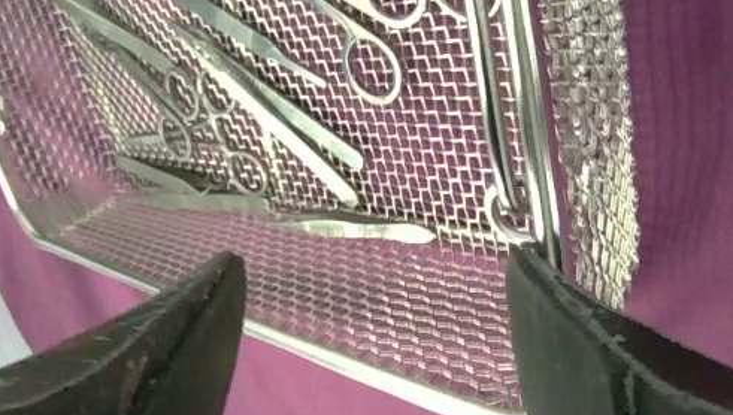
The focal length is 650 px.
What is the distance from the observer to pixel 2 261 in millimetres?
723

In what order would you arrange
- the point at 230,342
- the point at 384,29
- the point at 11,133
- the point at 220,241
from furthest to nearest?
1. the point at 11,133
2. the point at 220,241
3. the point at 384,29
4. the point at 230,342

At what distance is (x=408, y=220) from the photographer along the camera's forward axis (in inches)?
9.92

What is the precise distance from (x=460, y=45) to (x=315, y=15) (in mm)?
64

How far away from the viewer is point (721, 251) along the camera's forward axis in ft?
0.580

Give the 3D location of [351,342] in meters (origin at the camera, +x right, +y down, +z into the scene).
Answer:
(-0.005, 0.047, 0.230)

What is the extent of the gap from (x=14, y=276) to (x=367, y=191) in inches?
23.75

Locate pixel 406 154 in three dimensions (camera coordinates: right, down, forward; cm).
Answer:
(1.5, -2.0, 23.8)

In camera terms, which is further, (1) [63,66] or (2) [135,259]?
(1) [63,66]

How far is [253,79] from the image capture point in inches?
10.94

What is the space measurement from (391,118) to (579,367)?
6.02 inches

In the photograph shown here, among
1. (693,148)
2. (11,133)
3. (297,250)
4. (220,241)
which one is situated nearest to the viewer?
(693,148)

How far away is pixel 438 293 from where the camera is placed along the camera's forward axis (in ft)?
0.769

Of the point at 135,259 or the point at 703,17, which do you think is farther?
the point at 135,259

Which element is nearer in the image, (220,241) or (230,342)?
(230,342)

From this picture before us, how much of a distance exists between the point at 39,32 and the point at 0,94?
1.64 inches

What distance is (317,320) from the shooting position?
244 millimetres

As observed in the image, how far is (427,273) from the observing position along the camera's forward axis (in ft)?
0.802

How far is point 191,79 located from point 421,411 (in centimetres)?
19.1

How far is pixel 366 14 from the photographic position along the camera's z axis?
22.1cm

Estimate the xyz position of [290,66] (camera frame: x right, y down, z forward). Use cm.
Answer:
(-3.0, -5.7, 25.8)

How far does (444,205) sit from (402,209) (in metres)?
0.023

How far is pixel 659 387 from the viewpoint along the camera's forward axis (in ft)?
0.241
